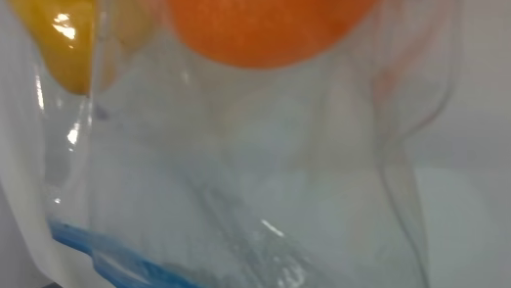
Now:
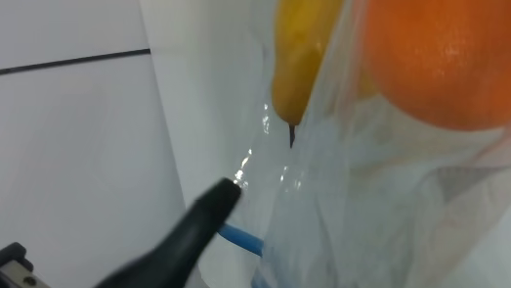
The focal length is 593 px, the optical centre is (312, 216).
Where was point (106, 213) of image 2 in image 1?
out of view
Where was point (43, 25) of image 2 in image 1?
out of view
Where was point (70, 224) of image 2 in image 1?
out of view
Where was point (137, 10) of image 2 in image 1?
out of view
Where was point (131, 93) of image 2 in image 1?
out of view
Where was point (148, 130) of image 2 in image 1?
out of view
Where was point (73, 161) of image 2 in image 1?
out of view
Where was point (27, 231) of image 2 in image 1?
out of view
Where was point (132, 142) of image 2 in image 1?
out of view
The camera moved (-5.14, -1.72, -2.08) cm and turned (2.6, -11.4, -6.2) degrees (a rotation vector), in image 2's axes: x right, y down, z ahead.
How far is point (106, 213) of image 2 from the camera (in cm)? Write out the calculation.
In image 1: out of view, so can't triangulate
Estimated depth ≈ 87.3 cm
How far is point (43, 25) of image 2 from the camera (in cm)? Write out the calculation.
In image 1: out of view, so can't triangulate
Estimated depth ≈ 76.0 cm
